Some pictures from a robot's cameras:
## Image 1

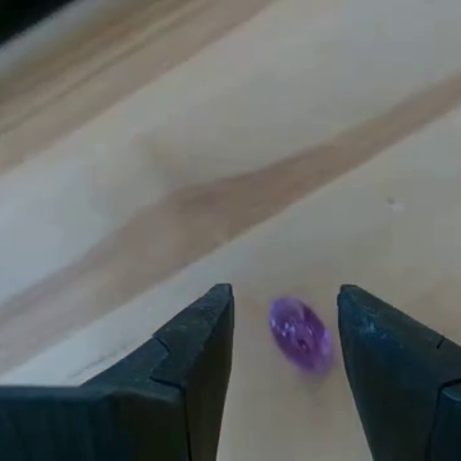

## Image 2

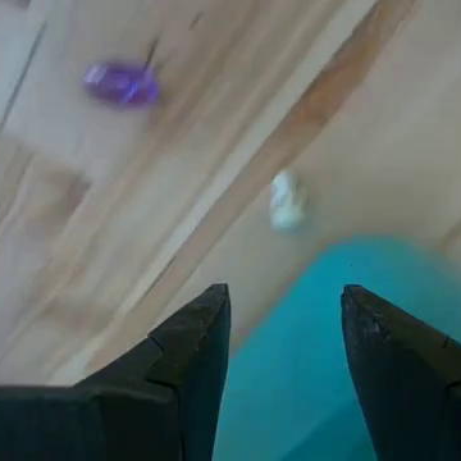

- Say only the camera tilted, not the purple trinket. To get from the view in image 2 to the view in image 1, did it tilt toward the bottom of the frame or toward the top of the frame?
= toward the top of the frame
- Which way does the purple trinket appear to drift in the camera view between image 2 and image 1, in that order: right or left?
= right
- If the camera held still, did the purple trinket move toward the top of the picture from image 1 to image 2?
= yes
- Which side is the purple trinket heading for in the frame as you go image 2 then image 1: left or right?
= right
